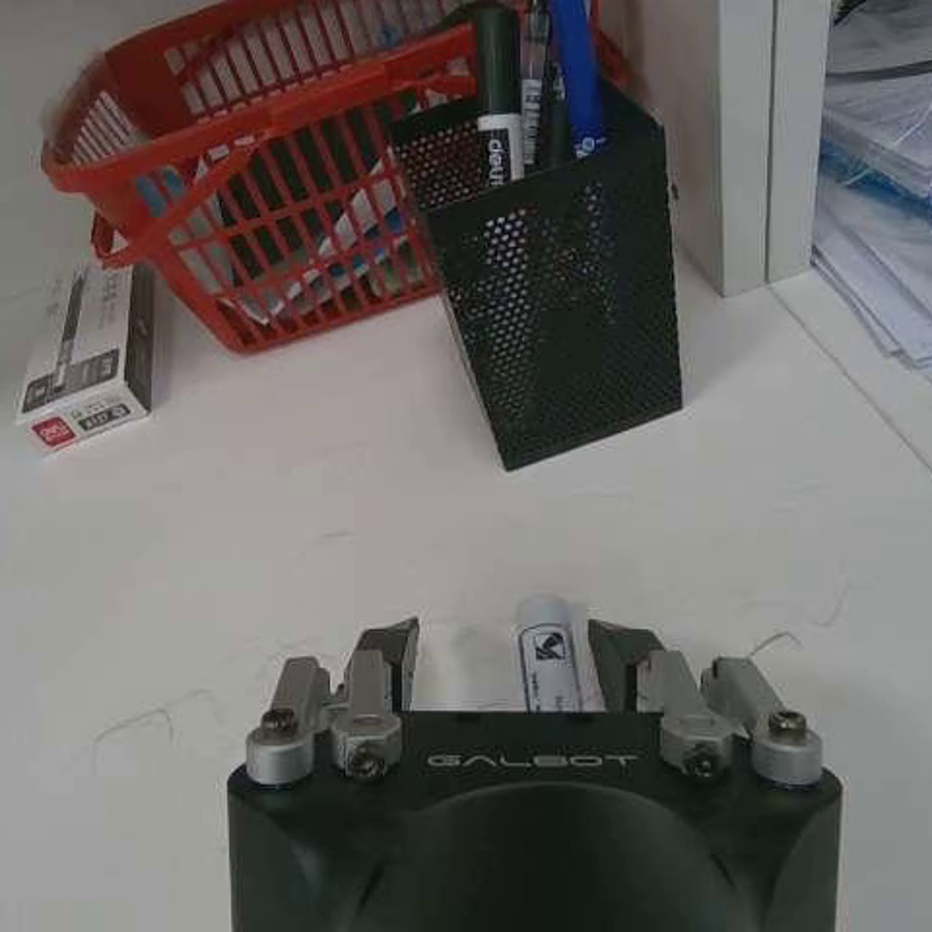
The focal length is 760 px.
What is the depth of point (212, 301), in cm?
35.3
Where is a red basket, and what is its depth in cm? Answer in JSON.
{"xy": [245, 177], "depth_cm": 30.6}
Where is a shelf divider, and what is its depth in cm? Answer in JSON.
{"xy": [746, 136], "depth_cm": 27.3}
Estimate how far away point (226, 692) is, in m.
0.256
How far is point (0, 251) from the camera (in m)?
0.483
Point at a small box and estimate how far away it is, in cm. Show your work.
Position in the image: (94, 356)
Edge pixels: (33, 352), (155, 360)
Span in pixels = √((155 − 33)² + (360 − 352)²) = 122 px
Physical span ≈ 6.5 cm
Depth = focal length × physical span ÷ span in pixels = 760 × 6.5 ÷ 122 = 40.5 cm
